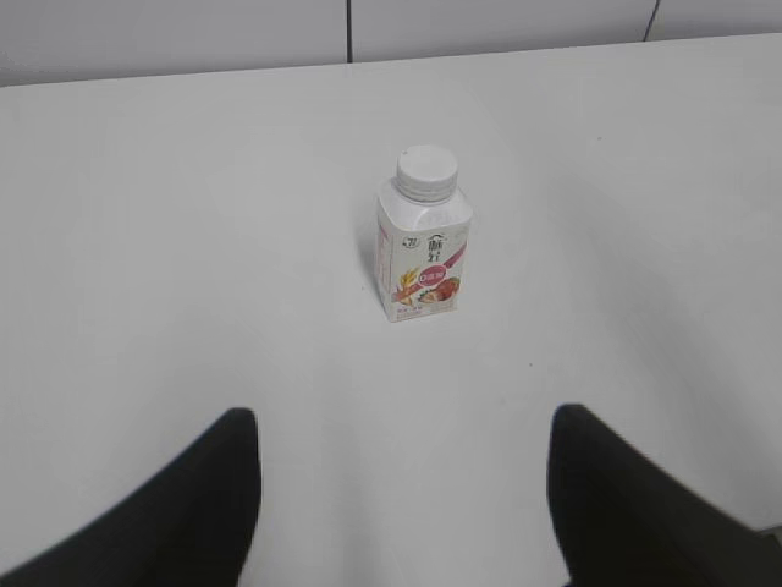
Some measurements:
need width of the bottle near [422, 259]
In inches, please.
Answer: ~2.2 inches
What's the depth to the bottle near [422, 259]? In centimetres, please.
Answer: ~36.3 centimetres
